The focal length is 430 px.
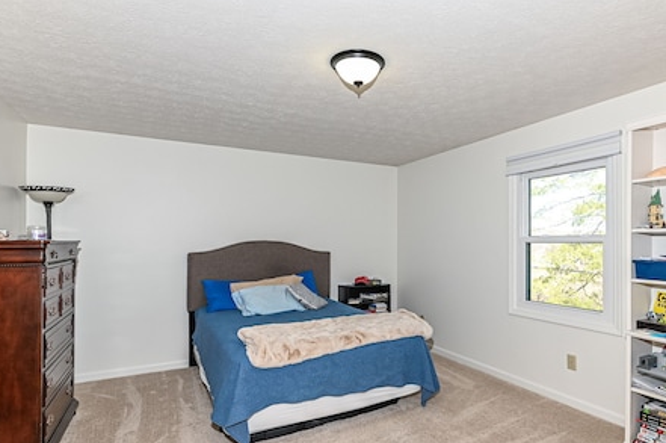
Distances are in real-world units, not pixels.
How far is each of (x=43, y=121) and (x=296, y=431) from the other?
11.4 feet

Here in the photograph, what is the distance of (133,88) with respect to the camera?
10.4 ft

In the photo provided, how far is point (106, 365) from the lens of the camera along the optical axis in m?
4.38

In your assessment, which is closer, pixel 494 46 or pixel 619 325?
pixel 494 46

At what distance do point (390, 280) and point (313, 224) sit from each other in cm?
133

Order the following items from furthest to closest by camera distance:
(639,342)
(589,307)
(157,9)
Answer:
(589,307) → (639,342) → (157,9)

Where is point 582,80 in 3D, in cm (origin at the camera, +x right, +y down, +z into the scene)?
(163, -91, 271)

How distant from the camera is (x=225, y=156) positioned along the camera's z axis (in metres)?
4.93

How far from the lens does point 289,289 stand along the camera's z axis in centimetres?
446

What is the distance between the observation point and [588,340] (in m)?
3.17

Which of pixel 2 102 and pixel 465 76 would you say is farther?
pixel 2 102

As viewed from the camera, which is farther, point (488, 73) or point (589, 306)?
point (589, 306)

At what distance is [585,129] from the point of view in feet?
10.7

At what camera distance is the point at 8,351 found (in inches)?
98.8

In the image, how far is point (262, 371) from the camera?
9.17 ft

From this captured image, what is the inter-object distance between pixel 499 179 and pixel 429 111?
1.16m

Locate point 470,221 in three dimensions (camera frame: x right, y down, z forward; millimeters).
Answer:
(1459, 3, 4450)

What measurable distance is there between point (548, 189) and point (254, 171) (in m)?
3.13

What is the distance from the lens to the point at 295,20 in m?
2.12

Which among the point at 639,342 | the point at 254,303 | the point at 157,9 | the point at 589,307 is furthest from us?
the point at 254,303

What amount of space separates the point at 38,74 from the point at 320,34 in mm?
1942

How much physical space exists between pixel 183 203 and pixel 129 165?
2.00 ft

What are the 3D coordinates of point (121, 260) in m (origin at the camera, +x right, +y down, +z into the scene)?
(-2.05, 0.39, 4.48)
